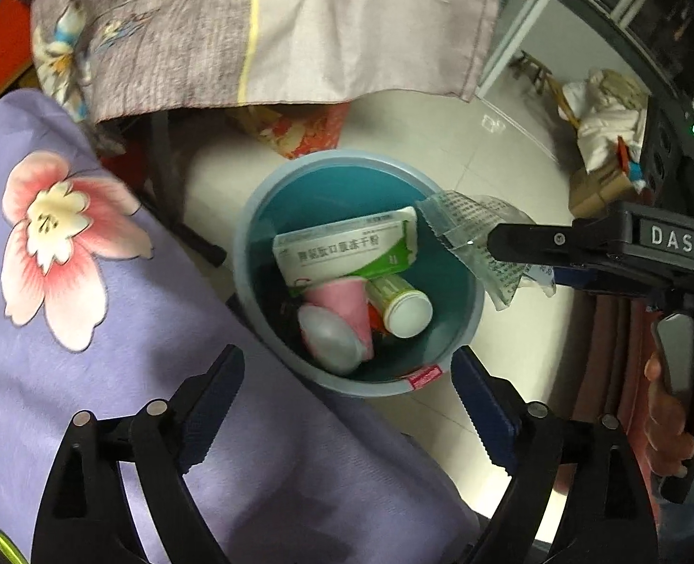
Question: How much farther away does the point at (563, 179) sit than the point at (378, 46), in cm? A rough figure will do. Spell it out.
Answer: eighty-one centimetres

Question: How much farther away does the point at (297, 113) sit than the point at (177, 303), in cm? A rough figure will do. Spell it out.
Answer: forty-seven centimetres

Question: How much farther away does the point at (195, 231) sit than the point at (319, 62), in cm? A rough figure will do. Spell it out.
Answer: thirty-one centimetres

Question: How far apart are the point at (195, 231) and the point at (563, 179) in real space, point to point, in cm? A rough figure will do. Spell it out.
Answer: one hundred sixty-five centimetres

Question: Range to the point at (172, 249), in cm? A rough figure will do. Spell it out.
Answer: nineteen centimetres

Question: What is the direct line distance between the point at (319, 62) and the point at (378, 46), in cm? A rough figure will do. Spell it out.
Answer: ten centimetres

